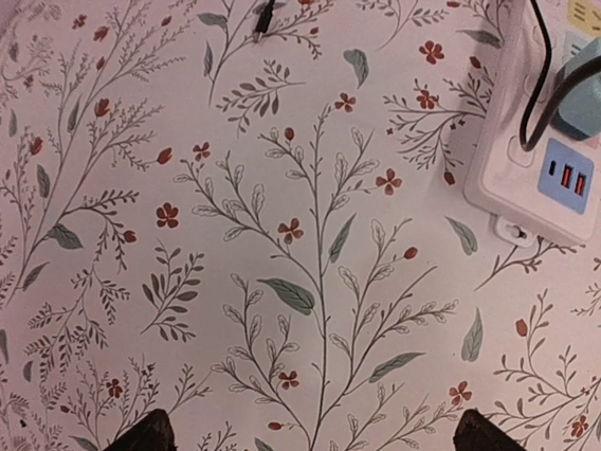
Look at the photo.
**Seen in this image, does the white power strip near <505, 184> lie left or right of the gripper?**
right

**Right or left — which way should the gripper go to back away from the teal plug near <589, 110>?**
left

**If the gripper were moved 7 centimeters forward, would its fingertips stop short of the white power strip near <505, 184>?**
yes

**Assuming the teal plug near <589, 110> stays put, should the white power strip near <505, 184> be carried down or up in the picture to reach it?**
up

